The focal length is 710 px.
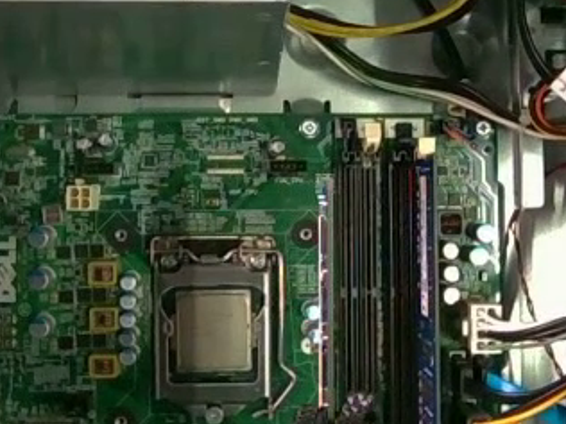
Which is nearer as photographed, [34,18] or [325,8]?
[34,18]

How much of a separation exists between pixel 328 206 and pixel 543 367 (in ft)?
0.38

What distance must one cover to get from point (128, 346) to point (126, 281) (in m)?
0.03

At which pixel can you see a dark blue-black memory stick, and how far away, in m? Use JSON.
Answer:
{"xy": [425, 296], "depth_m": 0.276}

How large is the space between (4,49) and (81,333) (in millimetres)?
132

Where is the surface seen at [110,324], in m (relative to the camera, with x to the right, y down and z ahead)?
(-0.068, 0.044, 0.284)

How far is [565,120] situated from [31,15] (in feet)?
0.68

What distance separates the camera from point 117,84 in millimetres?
267

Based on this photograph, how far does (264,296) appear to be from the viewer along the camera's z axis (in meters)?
0.29

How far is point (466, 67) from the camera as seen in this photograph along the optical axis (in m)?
0.30

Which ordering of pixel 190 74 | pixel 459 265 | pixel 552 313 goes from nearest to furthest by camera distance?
pixel 190 74
pixel 459 265
pixel 552 313

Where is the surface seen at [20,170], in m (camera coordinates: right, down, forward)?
(-0.106, -0.017, 0.288)

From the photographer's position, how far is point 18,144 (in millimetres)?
288

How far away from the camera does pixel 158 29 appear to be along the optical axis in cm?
17.7

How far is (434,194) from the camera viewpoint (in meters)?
0.28

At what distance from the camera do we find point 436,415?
0.27 m

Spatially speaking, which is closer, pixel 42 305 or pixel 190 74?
pixel 190 74

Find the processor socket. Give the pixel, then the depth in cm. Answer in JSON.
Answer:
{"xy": [210, 333], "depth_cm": 28.6}

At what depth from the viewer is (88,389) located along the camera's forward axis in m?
0.29
